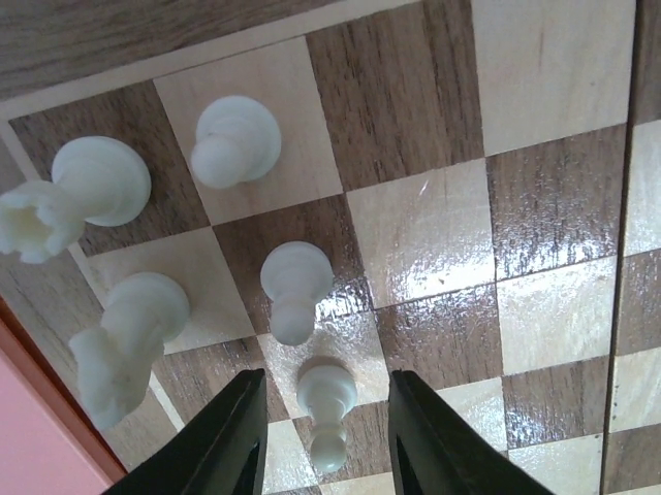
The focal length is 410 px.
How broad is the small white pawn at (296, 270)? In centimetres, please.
Probably around 1.4 cm.

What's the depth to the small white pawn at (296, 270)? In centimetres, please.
I'd estimate 8.4 cm.

